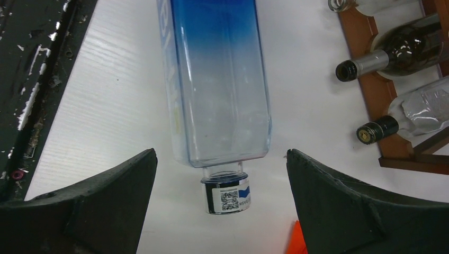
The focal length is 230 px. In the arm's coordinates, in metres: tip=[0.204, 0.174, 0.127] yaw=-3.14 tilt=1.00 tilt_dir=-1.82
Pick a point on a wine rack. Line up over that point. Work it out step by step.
Wine rack: pixel (403, 156)
Spot straight below the gripper: (220, 153)
Offset right in the image ≈ 0.325 m
Offset up in the image ≈ -0.015 m
Image right, in the arm's axes = (cos(yaw), sin(yaw)) = (cos(-3.14), sin(-3.14)) = (-1.000, -0.002)
Image up, in the arm's axes = (-sin(yaw), cos(yaw)) = (0.002, -1.000)
Move = offset right × image right + offset up × image up = 0.325 × (-1.000, -0.002) + (-0.015) × (0.002, -1.000) = (-0.325, 0.014) m
Goal = tip + move = (0.204, 0.174) + (-0.325, 0.014) = (-0.121, 0.188) m
Length of the move = √((-0.325)² + 0.014²) = 0.325 m
Lined up to begin with (within 0.02 m)? 0.325 ≥ 0.02, so no
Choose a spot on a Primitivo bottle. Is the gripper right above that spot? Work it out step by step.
Primitivo bottle: pixel (416, 117)
Spot straight below the gripper: (220, 153)
Offset right in the image ≈ 0.311 m
Offset up in the image ≈ 0.041 m
Image right, in the arm's axes = (cos(yaw), sin(yaw)) = (cos(-3.14), sin(-3.14)) = (-1.000, -0.002)
Image up, in the arm's axes = (-sin(yaw), cos(yaw)) = (0.002, -1.000)
Move = offset right × image right + offset up × image up = 0.311 × (-1.000, -0.002) + 0.041 × (0.002, -1.000) = (-0.311, -0.042) m
Goal = tip + move = (0.204, 0.174) + (-0.311, -0.042) = (-0.107, 0.132) m
Length of the move = √((-0.311)² + (-0.042)²) = 0.314 m
Lined up (within 0.02 m)? 0.314 ≥ 0.02, so no
